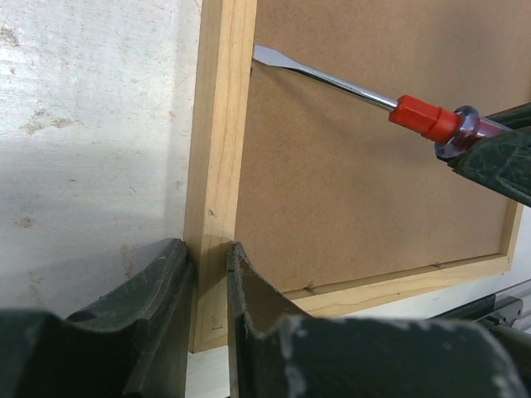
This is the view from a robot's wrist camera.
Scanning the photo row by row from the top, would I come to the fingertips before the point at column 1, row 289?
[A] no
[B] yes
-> B
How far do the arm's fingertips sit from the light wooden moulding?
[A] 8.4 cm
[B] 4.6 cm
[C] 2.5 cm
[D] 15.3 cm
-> A
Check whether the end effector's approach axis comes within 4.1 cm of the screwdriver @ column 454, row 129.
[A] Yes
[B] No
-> B
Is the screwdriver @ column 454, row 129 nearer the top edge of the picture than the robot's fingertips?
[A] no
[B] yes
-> B
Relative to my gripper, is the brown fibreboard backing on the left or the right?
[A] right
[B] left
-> A
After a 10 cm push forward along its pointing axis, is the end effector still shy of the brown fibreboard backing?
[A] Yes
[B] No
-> B
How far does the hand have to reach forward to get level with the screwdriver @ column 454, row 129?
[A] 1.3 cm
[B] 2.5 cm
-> B
